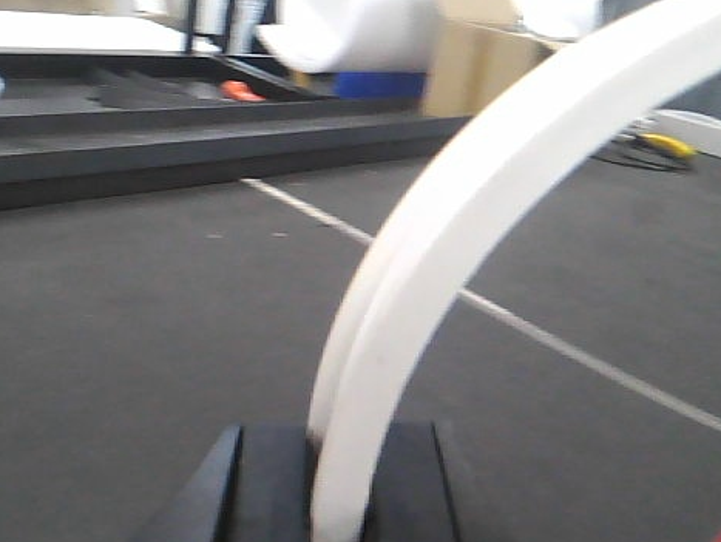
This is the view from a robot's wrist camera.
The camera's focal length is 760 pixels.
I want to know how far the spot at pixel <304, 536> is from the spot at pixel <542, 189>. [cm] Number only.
4.9
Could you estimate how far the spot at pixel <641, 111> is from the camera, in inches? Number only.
3.4
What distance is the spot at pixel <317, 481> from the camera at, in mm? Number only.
94
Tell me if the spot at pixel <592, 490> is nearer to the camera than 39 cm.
no
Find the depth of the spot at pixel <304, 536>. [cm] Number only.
9.0
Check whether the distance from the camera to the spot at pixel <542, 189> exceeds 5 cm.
yes
